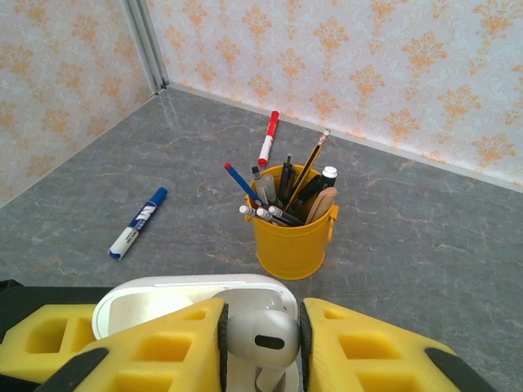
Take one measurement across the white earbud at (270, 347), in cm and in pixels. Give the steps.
Physical span ≈ 2.0 cm
Endpoints: (243, 313), (287, 367)
Apparent span = √((287 - 243)² + (367 - 313)²) = 70 px
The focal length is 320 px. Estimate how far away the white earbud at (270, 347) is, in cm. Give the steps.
Distance from the camera = focal length · physical span / apparent span = 320 · 2.0 / 70 = 9.1 cm
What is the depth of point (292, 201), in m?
0.39
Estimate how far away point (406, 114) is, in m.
0.53
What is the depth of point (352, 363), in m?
0.06
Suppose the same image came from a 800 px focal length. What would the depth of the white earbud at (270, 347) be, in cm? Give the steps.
Distance from the camera = focal length · physical span / apparent span = 800 · 2.0 / 70 = 22.9 cm
